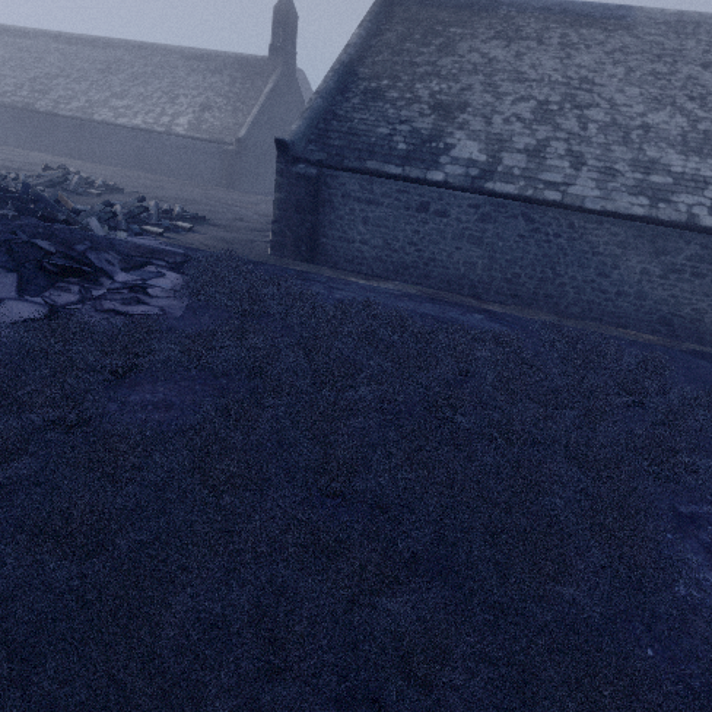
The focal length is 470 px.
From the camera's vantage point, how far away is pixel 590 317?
12.2 metres

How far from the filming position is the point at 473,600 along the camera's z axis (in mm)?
3411

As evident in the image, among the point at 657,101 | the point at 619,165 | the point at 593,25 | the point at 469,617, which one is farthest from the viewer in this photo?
the point at 593,25

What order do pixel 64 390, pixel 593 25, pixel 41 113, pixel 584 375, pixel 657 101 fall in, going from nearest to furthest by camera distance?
pixel 64 390 < pixel 584 375 < pixel 657 101 < pixel 593 25 < pixel 41 113

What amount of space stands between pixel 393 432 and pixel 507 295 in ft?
29.0

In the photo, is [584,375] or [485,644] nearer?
[485,644]

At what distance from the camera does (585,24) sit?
14576 millimetres

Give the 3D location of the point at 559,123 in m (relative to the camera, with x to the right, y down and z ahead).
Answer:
(5.69, -6.50, 12.60)

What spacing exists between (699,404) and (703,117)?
9883mm

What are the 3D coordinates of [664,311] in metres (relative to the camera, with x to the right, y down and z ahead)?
(7.96, -1.15, 11.60)

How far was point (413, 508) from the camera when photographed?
422 cm

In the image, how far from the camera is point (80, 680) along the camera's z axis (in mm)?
2478

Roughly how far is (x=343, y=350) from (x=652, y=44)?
48.7 feet

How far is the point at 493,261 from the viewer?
41.2ft

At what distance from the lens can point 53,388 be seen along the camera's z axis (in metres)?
4.75

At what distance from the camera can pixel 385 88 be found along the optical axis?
14.1m

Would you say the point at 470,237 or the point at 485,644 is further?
the point at 470,237

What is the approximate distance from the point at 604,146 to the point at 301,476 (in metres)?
12.4

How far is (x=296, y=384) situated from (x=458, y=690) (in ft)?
12.5

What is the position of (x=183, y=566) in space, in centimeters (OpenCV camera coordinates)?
(-119, 146, 335)

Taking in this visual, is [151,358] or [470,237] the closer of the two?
[151,358]

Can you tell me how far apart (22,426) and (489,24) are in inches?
685

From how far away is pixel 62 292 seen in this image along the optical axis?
831cm
